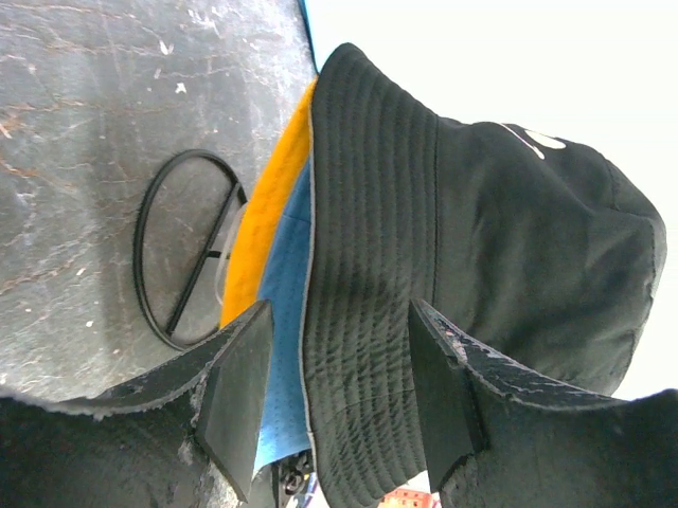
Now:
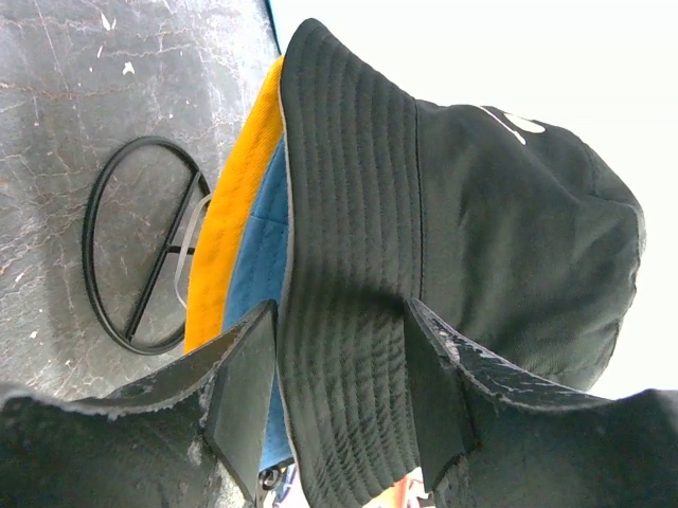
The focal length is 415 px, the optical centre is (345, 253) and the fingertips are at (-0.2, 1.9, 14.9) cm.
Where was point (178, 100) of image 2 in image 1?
[222, 116]
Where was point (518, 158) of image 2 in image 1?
[534, 170]
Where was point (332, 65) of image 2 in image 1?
[360, 83]
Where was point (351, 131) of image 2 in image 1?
[373, 141]
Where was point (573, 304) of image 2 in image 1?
[585, 311]
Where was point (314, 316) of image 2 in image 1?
[334, 310]
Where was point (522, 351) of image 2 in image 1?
[534, 355]
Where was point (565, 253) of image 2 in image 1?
[577, 261]
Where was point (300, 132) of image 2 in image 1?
[325, 140]
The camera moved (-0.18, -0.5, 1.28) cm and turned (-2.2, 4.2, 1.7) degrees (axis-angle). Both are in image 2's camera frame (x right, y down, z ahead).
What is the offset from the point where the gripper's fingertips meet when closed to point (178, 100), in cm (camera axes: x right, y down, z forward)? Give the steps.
Match in image 1: (222, 116)
Lens distortion: small
Corrected for the turn = (222, 116) rotated by (2.2, -4.2, -1.7) degrees = (182, 99)
Parallax in x = 182 - 178 = 4 px, too small to triangulate
Depth ≈ 29.2 cm
Right of the camera ≈ -11.9 cm
Down from the camera ≈ -10.9 cm
Offset = (right, down, depth) - fingertips = (-11.9, -10.9, 29.2) - (-0.2, 1.9, 14.9) = (-11.7, -12.8, 14.3) cm
Is that point where the fingertips would close? no
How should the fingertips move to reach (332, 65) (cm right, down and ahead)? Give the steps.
Match in image 1: (360, 83)
Lens distortion: small
Corrected for the turn = (360, 83) rotated by (2.2, -4.2, -1.7) degrees = (324, 64)
Parallax in x = 324 - 332 = -8 px, too small to triangulate
Depth ≈ 15.0 cm
Right of the camera = (x - centre x) × depth / focal length = (332 - 345) × 15.0 / 415 = -0.5 cm
Down from the camera = (y - centre y) × depth / focal length = (65 - 253) × 15.0 / 415 = -6.8 cm
Offset = (right, down, depth) - fingertips = (-0.5, -6.8, 15.0) - (-0.2, 1.9, 14.9) = (-0.3, -8.7, 0.1) cm
Is that point where the fingertips would close? no
